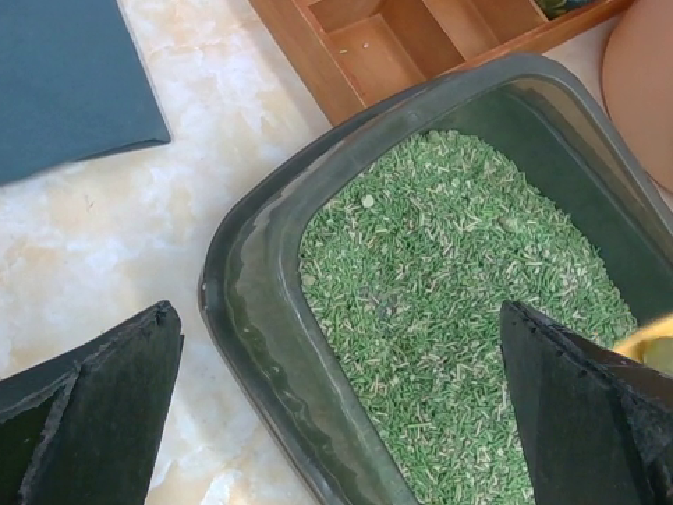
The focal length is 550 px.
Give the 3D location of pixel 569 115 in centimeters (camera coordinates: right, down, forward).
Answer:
(13.4, -7.9, 31.0)

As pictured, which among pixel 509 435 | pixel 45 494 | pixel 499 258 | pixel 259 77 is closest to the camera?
pixel 45 494

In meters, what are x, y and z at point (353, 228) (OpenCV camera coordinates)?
(0.011, -0.016, 0.347)

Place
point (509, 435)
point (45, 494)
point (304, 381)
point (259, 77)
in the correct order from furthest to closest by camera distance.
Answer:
point (259, 77)
point (509, 435)
point (304, 381)
point (45, 494)

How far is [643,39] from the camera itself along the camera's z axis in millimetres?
407

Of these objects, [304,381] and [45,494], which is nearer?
[45,494]

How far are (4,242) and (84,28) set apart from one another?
142mm

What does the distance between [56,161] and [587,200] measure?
0.327 meters

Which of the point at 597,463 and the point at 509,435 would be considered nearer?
the point at 597,463

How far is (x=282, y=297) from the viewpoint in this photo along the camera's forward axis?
229 millimetres

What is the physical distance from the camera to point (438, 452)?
308 mm

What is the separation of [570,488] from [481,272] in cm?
24.6

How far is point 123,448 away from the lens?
0.111 meters

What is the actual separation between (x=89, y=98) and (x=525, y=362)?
11.92 inches

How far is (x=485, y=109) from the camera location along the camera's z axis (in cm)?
35.7

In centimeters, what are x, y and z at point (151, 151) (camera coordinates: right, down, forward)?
(-11.7, -6.4, 34.2)

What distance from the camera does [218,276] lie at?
0.866ft

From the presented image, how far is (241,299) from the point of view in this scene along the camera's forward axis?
0.819ft

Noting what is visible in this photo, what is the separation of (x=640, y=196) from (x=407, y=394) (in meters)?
0.177

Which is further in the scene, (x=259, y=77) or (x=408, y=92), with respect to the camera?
(x=259, y=77)

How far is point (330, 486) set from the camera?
0.839 ft

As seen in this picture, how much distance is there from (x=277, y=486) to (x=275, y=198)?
0.544 feet

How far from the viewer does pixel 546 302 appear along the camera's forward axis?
0.339 m
